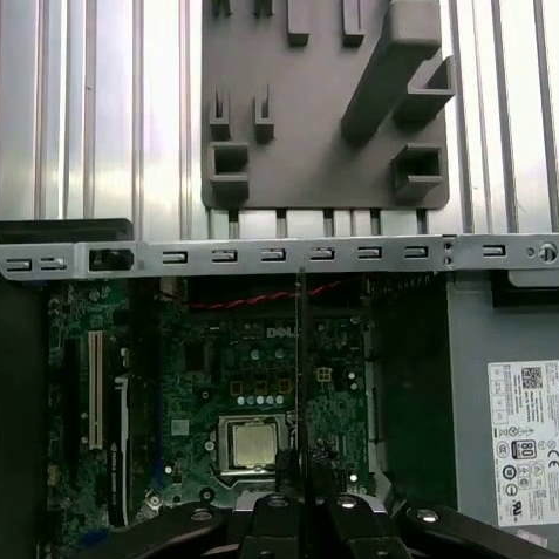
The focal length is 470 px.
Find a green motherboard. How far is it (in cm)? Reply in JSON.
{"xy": [213, 401], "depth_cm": 35.6}
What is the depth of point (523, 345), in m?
0.23
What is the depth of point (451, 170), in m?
0.40
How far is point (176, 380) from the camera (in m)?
0.36
